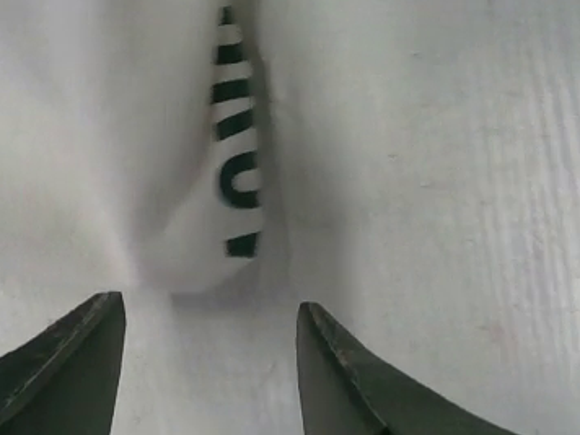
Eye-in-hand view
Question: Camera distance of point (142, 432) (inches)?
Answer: around 7.5 inches

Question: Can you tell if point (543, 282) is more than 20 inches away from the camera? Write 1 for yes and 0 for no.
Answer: 0

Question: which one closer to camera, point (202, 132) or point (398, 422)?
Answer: point (398, 422)

